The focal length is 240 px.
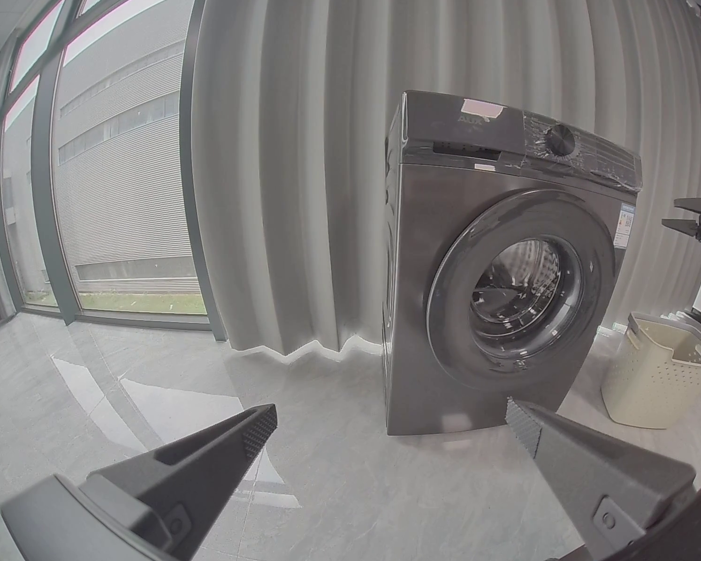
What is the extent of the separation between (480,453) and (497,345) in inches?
13.36

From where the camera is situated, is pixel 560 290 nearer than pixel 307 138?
Yes

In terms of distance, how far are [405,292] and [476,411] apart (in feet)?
1.455

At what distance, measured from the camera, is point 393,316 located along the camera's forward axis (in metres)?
0.484

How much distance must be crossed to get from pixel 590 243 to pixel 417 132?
447 mm

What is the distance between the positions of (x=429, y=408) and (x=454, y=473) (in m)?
0.203

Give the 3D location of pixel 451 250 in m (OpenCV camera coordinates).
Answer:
(0.171, -0.052, 0.393)

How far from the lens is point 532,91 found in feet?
1.992

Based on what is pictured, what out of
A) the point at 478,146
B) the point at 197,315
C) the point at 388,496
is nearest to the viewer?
the point at 478,146

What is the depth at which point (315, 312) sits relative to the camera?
3.216ft

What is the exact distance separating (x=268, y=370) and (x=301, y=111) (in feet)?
3.120

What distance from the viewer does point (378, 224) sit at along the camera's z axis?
0.821 meters

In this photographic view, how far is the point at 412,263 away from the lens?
0.430 meters

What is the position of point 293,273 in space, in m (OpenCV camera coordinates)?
(-0.212, -0.026, 0.898)

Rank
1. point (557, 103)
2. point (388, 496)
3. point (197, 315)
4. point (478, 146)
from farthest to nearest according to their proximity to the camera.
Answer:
point (197, 315) → point (557, 103) → point (388, 496) → point (478, 146)

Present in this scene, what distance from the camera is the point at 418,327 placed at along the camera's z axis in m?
0.480

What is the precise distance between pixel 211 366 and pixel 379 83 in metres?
1.232

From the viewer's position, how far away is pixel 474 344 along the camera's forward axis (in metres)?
0.482

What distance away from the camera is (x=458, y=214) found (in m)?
0.389

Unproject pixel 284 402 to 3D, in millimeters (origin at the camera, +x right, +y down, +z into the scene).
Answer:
(-238, 419, 791)

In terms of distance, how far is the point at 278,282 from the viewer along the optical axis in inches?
34.56

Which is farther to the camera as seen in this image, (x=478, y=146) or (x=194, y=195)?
(x=194, y=195)

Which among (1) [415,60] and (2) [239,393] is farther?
(2) [239,393]
